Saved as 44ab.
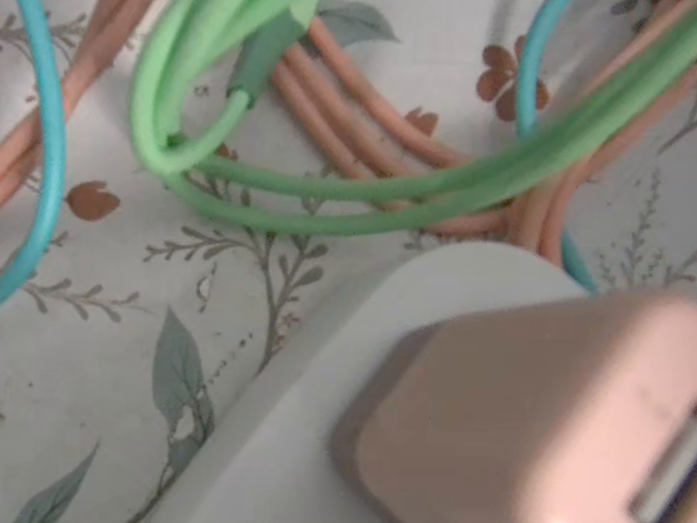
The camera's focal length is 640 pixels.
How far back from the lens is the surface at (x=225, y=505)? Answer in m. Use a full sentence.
The camera is separated from the surface at (x=225, y=505) by 0.093 metres.
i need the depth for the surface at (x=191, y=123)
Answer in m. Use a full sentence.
The surface at (x=191, y=123) has a depth from the camera of 0.130 metres.
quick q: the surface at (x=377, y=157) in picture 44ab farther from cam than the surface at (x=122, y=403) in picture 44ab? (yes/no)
Yes
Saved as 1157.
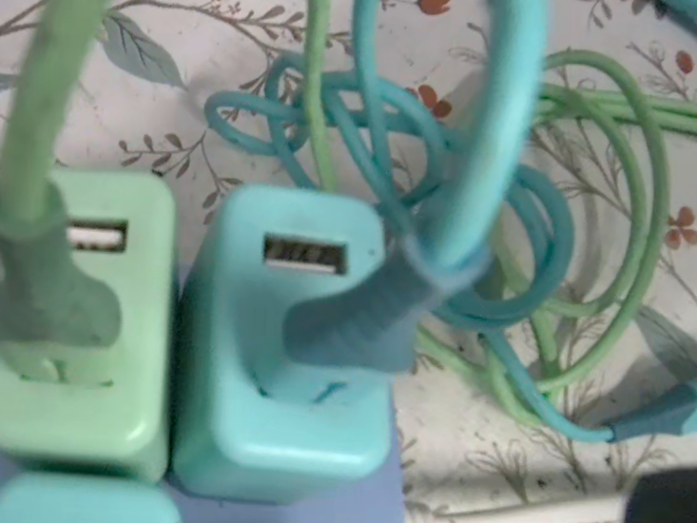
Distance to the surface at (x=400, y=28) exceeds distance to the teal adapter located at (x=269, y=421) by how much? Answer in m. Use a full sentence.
The depth of the surface at (x=400, y=28) exceeds that of the teal adapter located at (x=269, y=421) by 0.141 metres.
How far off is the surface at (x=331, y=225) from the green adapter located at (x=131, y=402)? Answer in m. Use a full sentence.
The real-world distance between the green adapter located at (x=131, y=402) and the surface at (x=331, y=225) is approximately 0.039 metres.
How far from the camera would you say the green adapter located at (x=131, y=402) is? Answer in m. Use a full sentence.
As far as I can tell, the green adapter located at (x=131, y=402) is 0.079 metres from the camera.
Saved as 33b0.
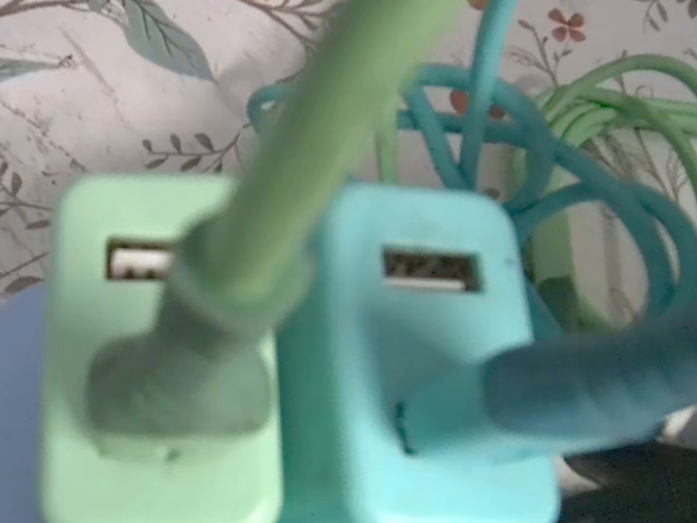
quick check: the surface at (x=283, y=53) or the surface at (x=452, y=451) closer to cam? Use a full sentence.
Between the surface at (x=283, y=53) and the surface at (x=452, y=451), the one closer to the camera is the surface at (x=452, y=451).
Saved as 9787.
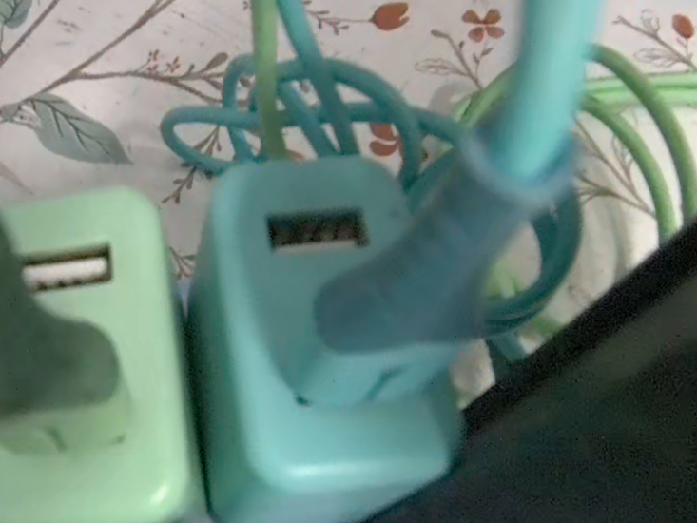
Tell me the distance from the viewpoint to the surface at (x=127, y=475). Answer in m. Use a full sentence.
The scene depth at the surface at (x=127, y=475) is 0.064 metres.
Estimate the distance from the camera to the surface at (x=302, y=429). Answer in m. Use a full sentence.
The surface at (x=302, y=429) appears at a camera distance of 0.074 metres.
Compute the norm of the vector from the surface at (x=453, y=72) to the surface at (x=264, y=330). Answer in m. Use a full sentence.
The Euclidean distance from the surface at (x=453, y=72) to the surface at (x=264, y=330) measures 0.144 metres.
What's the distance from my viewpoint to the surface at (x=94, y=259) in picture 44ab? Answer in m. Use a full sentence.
The z-distance from the camera to the surface at (x=94, y=259) in picture 44ab is 0.119 metres.
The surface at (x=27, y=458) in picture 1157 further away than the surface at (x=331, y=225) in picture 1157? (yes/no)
No
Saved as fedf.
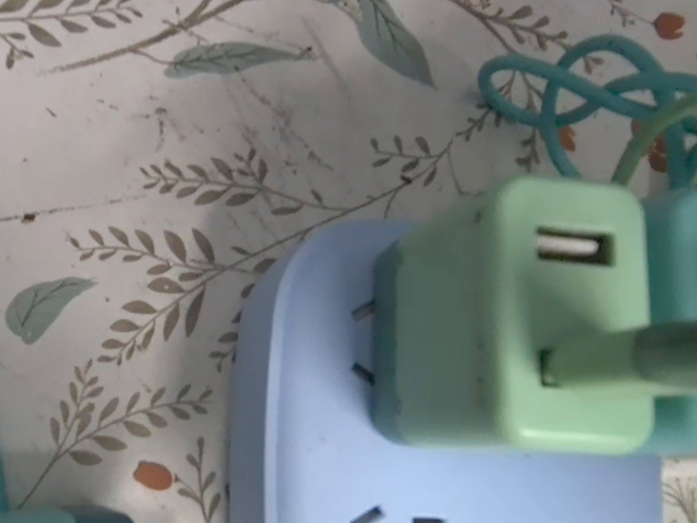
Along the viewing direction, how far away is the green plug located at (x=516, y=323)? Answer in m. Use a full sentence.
From the lens, the green plug located at (x=516, y=323) is about 0.108 metres away.
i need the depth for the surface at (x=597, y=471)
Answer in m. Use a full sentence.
The camera is separated from the surface at (x=597, y=471) by 0.167 metres.
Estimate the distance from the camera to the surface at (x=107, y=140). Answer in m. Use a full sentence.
In this image, the depth of the surface at (x=107, y=140) is roughly 0.162 metres.
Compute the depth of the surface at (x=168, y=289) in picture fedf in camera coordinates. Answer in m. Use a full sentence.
The z-distance from the camera to the surface at (x=168, y=289) in picture fedf is 0.161 metres.
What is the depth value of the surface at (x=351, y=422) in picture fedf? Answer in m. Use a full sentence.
Measured from the camera, the surface at (x=351, y=422) in picture fedf is 0.142 metres away.
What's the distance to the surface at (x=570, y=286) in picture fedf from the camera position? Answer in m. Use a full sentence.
The z-distance from the camera to the surface at (x=570, y=286) in picture fedf is 0.112 metres.
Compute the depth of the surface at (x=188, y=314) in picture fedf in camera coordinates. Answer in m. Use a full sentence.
As far as I can tell, the surface at (x=188, y=314) in picture fedf is 0.162 metres from the camera.
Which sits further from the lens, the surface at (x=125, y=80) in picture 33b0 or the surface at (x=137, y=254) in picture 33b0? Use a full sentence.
From the camera's viewpoint, the farther of the surface at (x=137, y=254) in picture 33b0 and the surface at (x=125, y=80) in picture 33b0 is the surface at (x=125, y=80) in picture 33b0.
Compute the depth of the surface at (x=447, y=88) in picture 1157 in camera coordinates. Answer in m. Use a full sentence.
The surface at (x=447, y=88) in picture 1157 appears at a camera distance of 0.222 metres.
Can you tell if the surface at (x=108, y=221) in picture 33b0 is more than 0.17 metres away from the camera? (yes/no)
No
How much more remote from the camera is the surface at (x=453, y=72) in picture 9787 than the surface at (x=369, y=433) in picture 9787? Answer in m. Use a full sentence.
The difference in camera distance, the surface at (x=453, y=72) in picture 9787 minus the surface at (x=369, y=433) in picture 9787, is 0.128 metres.
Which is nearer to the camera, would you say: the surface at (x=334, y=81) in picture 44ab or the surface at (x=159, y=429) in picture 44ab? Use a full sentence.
Of the surface at (x=334, y=81) in picture 44ab and the surface at (x=159, y=429) in picture 44ab, the lower depth value goes to the surface at (x=159, y=429) in picture 44ab.
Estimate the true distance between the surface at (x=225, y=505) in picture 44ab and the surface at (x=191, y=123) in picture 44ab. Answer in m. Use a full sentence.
Measured point to point, the surface at (x=225, y=505) in picture 44ab and the surface at (x=191, y=123) in picture 44ab are 0.072 metres apart.
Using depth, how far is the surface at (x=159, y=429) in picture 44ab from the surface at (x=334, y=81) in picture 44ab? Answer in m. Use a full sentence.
distance from the surface at (x=159, y=429) in picture 44ab to the surface at (x=334, y=81) in picture 44ab is roughly 0.076 metres
